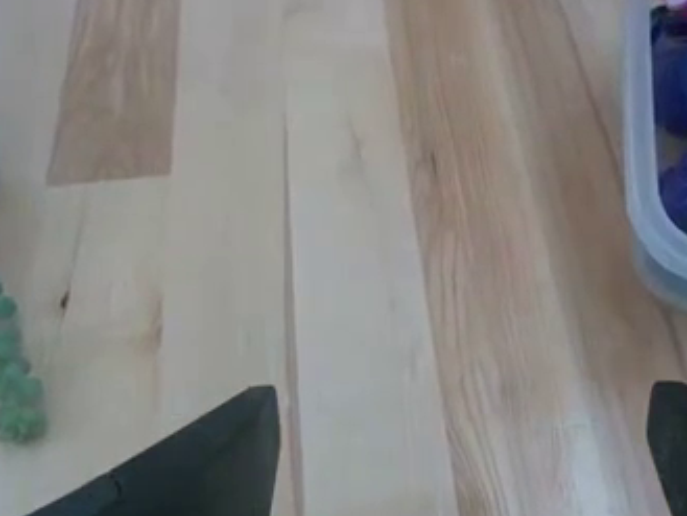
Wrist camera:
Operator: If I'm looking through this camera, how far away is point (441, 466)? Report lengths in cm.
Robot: 19.5 centimetres
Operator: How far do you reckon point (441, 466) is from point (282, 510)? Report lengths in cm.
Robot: 4.7 centimetres
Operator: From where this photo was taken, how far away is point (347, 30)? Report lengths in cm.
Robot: 29.2 centimetres
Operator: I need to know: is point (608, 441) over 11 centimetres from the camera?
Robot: yes
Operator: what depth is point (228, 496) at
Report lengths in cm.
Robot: 8.3 centimetres
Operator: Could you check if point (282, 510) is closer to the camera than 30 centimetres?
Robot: yes
